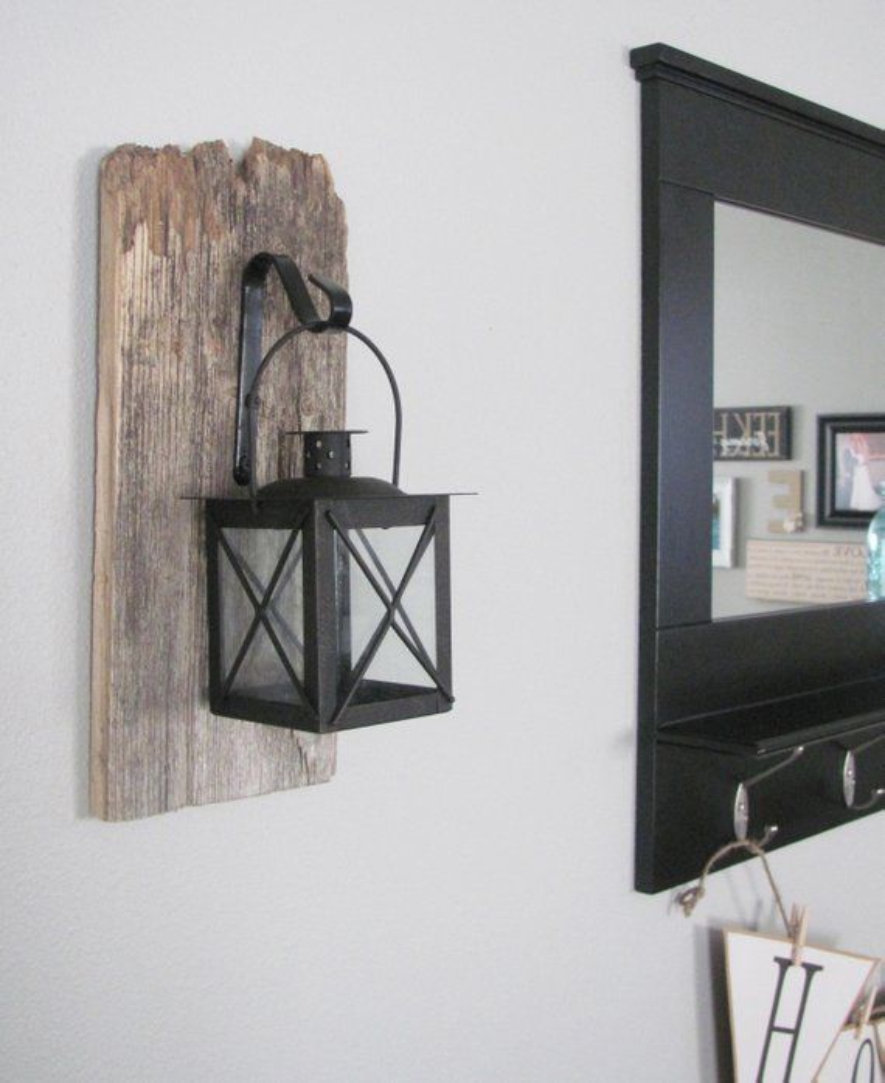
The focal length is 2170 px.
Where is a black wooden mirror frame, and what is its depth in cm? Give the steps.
Pixel: (680, 647)
Endpoints: (724, 70), (736, 858)
Size in the image = √((736 - 724)² + (858 - 70)²) = 788 px
Actual size ≈ 57.7 cm
Distance = focal length · actual size / size in the image = 2170 · 57.7 / 788 = 158.9 cm
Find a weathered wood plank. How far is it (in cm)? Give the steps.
Pixel: (190, 452)
Endpoints: (162, 810), (218, 145)
Size in the image = √((218 - 162)² + (810 - 145)²) = 667 px
Actual size ≈ 37.1 cm
Distance = focal length · actual size / size in the image = 2170 · 37.1 / 667 = 120.7 cm
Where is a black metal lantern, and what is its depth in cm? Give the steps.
Pixel: (323, 565)
Endpoints: (277, 258), (347, 728)
Size in the image = √((347 - 277)² + (728 - 258)²) = 475 px
Actual size ≈ 26.4 cm
Distance = focal length · actual size / size in the image = 2170 · 26.4 / 475 = 120.6 cm
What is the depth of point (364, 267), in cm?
133.8
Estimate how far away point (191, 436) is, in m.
1.211
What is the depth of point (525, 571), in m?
1.464
